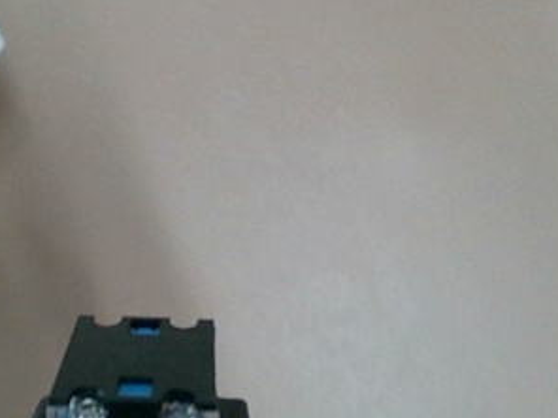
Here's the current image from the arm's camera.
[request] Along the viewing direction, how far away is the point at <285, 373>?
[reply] 456 millimeters.
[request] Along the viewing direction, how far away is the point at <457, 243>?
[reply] 468 millimeters.
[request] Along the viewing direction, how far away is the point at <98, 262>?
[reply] 452 millimeters.
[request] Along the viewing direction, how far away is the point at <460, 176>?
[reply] 471 millimeters.
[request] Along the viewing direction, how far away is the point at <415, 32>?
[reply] 475 millimeters.
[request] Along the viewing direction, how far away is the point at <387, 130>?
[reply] 469 millimeters.
